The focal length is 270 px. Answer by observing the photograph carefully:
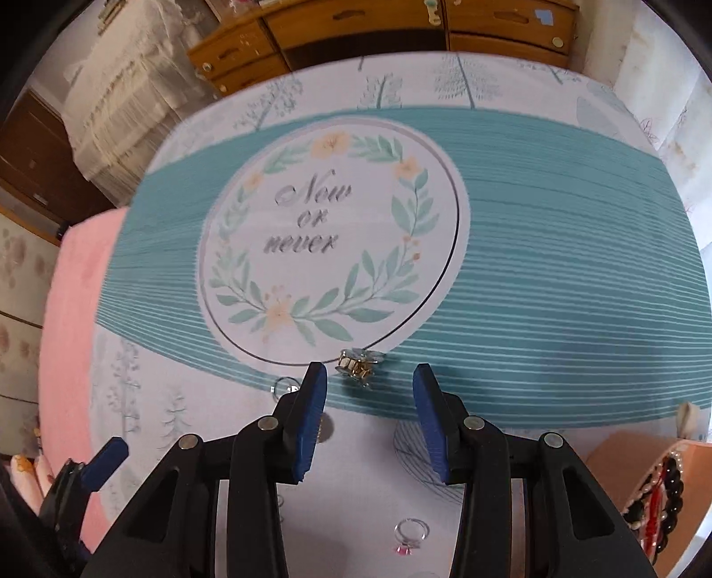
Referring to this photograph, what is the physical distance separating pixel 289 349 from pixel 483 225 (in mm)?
132

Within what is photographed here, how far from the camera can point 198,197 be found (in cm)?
21.3

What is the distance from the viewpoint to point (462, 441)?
73mm

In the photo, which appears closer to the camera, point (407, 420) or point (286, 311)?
point (407, 420)

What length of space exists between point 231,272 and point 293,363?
0.272 ft

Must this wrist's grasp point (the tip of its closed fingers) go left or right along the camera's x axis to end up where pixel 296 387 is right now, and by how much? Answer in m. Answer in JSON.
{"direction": "left", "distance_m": 0.041}

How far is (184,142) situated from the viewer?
0.269 m

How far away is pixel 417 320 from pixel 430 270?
0.092ft

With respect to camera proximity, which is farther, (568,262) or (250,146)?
(250,146)

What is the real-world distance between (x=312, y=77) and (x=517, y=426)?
379mm

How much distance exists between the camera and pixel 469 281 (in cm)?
13.7

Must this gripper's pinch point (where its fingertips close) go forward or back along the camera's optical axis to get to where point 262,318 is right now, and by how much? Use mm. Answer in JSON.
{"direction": "forward", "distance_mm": 30}

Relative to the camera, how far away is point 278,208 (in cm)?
18.0

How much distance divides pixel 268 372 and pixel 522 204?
185 millimetres

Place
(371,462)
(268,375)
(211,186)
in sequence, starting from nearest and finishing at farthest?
1. (371,462)
2. (268,375)
3. (211,186)

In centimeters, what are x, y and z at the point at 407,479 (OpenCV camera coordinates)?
(2.0, 8.9, 11.7)

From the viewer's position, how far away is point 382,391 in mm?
133

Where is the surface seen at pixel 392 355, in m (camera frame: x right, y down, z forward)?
(0.013, 0.026, 0.136)

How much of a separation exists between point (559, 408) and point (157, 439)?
0.947 feet

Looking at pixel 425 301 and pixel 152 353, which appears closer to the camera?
pixel 425 301

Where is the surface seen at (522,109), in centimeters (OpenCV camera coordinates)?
(13.2, -16.7, 16.0)

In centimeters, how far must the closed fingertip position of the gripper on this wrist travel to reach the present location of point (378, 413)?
1.9

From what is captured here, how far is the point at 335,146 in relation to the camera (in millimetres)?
185

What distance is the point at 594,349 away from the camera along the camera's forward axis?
110 millimetres

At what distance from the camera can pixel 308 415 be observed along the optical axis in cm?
8.2

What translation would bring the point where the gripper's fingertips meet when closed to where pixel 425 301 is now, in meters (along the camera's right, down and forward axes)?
(0.029, -0.038, 0.011)

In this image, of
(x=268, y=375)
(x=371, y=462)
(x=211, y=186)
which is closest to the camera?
(x=371, y=462)
